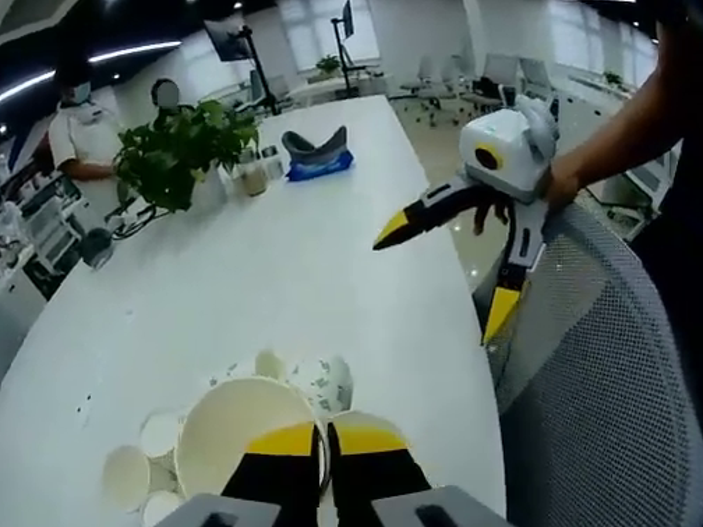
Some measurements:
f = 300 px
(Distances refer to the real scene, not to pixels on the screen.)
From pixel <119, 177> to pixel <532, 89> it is 329.9 cm.
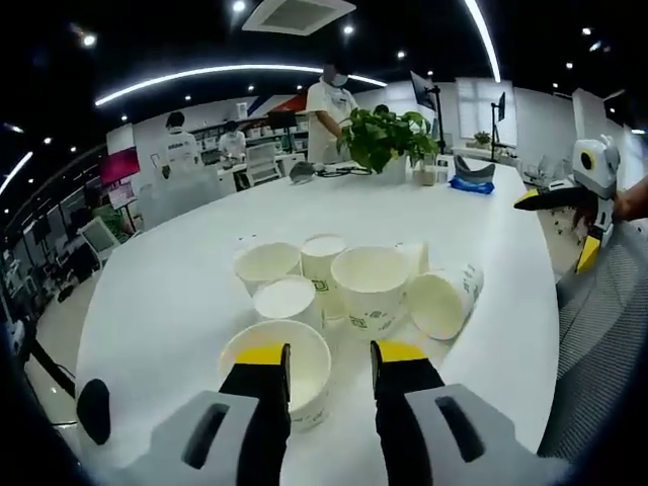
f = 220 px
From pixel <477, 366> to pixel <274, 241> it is 42.0 cm.
